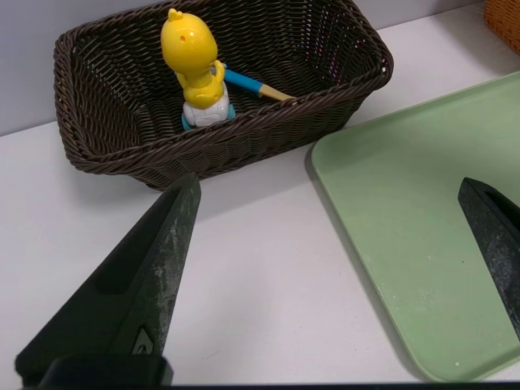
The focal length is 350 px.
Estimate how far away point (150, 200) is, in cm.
37.3
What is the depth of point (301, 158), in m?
0.392
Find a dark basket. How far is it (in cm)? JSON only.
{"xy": [261, 130], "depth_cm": 30.6}
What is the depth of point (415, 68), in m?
0.464
